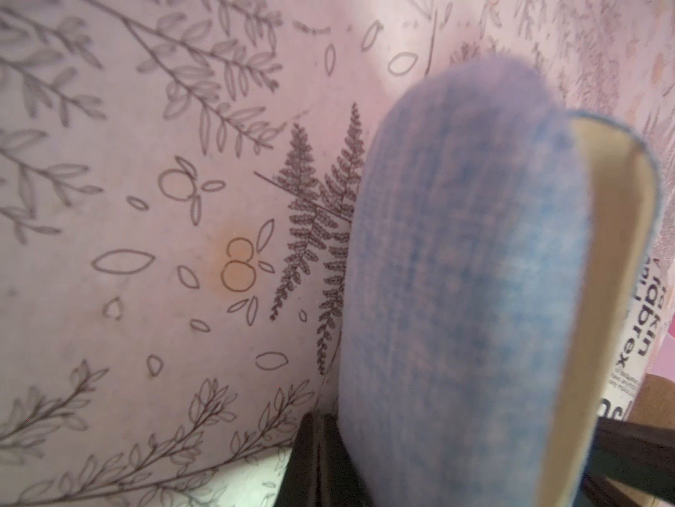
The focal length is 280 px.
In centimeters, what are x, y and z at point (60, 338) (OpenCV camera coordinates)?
(-5.7, 1.6, 5.6)

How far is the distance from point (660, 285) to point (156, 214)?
29.8 centimetres

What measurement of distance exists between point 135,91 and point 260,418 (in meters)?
0.085

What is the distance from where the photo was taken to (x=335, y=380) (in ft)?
0.326

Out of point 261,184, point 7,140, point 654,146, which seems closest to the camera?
point 7,140

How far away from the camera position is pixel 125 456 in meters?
0.066

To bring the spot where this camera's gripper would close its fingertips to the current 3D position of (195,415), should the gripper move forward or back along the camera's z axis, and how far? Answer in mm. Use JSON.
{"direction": "back", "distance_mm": 20}

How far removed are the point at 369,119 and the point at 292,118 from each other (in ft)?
0.083

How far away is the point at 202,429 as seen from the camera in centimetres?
7.6

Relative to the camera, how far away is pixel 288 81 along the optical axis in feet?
0.235

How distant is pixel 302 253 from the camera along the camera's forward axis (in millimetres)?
83

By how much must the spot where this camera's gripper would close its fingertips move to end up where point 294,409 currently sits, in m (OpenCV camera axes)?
(-0.011, -0.005, -0.002)

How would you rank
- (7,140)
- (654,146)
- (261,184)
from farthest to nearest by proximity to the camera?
(654,146) > (261,184) > (7,140)

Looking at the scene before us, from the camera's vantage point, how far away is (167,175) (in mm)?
61

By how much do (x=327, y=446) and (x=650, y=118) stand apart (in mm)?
308

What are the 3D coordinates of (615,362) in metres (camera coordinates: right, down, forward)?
(0.186, 0.068, 0.195)

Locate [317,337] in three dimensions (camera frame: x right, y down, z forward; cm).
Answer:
(-0.7, 2.6, 9.1)

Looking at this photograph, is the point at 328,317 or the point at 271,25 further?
the point at 328,317

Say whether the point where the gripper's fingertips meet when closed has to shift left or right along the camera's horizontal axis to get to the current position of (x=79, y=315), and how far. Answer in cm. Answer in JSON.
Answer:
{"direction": "left", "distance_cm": 5.0}

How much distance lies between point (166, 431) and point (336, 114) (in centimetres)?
9.1

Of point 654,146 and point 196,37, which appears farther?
point 654,146

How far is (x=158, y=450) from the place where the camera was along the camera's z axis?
2.77 inches

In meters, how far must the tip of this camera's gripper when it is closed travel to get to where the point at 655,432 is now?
0.117

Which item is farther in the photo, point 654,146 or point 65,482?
point 654,146

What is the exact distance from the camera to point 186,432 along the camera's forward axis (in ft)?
0.241

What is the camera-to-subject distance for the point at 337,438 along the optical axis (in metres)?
0.078
